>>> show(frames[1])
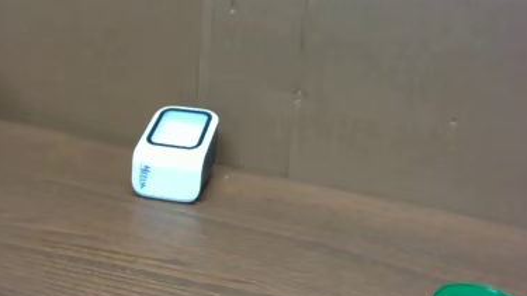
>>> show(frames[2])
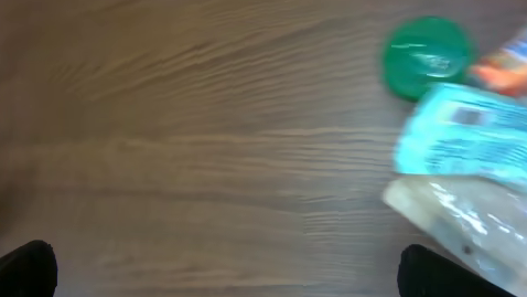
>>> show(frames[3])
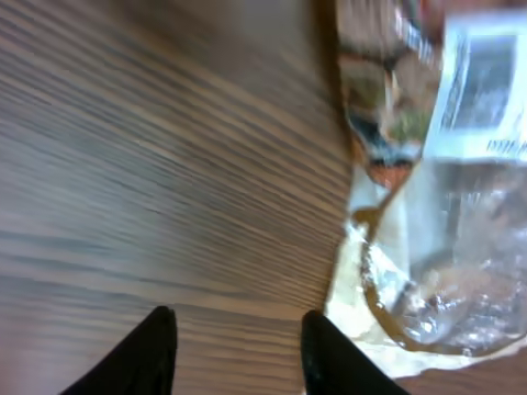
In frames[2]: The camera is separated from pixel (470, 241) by thirty-three centimetres.
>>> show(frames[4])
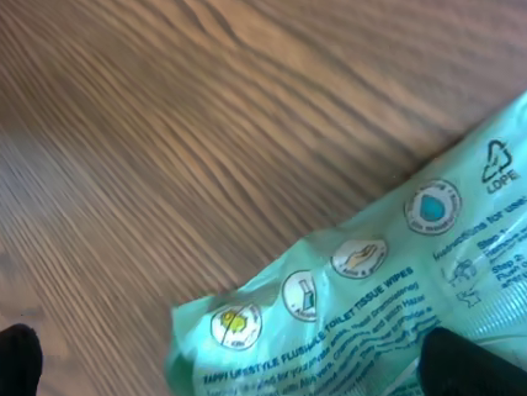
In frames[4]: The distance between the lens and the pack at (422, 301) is ten centimetres.
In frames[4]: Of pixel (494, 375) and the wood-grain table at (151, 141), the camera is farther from the wood-grain table at (151, 141).
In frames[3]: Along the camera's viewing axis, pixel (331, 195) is fourteen centimetres out.
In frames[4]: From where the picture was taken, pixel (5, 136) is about twenty-one centimetres away.
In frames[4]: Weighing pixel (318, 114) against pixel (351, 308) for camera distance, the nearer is pixel (351, 308).
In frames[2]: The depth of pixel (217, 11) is forty-five centimetres.
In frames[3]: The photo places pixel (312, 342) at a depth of eight centimetres.
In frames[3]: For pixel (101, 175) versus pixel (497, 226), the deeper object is pixel (497, 226).
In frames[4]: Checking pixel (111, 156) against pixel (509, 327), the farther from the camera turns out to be pixel (111, 156).
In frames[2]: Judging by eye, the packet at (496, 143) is twenty-seven centimetres from the camera.
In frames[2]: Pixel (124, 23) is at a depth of fifty-one centimetres.
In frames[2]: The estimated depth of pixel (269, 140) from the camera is forty-two centimetres.
